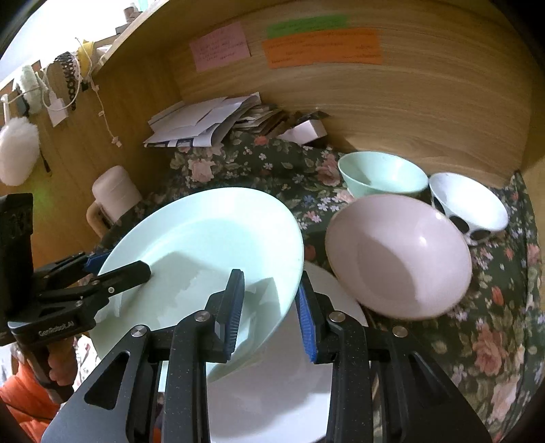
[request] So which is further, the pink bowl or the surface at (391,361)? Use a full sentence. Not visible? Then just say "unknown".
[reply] Comparing the pink bowl with the surface at (391,361), the object at greater depth is the pink bowl.
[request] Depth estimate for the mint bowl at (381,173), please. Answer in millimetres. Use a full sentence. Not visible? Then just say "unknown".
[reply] Seen from the camera, the mint bowl at (381,173) lies at a depth of 321 millimeters.
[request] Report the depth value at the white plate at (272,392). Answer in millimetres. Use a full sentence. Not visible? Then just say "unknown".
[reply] From where the picture was taken, the white plate at (272,392) is about 147 millimeters away.
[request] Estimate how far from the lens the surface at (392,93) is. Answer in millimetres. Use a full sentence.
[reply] Looking through the camera, the surface at (392,93) is about 249 millimeters away.
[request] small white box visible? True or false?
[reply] True
